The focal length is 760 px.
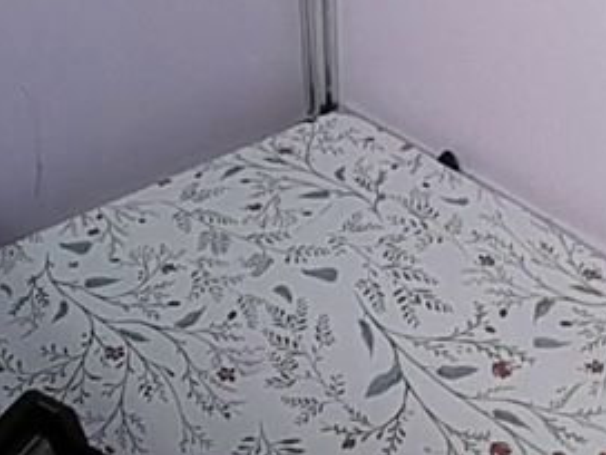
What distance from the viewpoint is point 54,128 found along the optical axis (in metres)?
0.727

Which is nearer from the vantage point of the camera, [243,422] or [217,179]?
[243,422]

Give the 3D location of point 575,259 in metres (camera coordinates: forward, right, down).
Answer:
(0.641, 0.241, 0.026)

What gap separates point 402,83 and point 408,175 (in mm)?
117

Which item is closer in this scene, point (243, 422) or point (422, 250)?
point (243, 422)

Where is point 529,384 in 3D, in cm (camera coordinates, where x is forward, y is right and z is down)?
(52.7, 16.5, 11.1)

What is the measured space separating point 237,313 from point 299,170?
0.218 metres

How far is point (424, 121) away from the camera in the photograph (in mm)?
813

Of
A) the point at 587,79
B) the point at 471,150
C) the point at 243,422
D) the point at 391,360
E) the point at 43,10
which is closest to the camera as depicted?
the point at 243,422

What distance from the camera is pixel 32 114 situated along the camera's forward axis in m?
0.706

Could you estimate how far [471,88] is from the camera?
739 millimetres

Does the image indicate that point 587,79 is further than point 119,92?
No

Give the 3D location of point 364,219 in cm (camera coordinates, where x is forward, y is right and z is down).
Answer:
(69.7, 5.6, -0.7)

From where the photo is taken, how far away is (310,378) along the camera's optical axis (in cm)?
53.8

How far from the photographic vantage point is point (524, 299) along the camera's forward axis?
60.2 cm

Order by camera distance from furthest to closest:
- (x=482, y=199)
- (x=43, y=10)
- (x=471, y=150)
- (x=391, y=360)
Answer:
(x=471, y=150)
(x=482, y=199)
(x=43, y=10)
(x=391, y=360)

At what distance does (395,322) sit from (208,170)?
0.286 metres

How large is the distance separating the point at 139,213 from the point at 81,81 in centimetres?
14.7

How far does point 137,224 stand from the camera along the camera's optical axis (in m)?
0.703

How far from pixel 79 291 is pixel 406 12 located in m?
0.433

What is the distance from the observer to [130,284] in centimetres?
62.8

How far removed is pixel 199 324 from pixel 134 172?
0.923 ft

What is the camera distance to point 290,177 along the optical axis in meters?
0.759
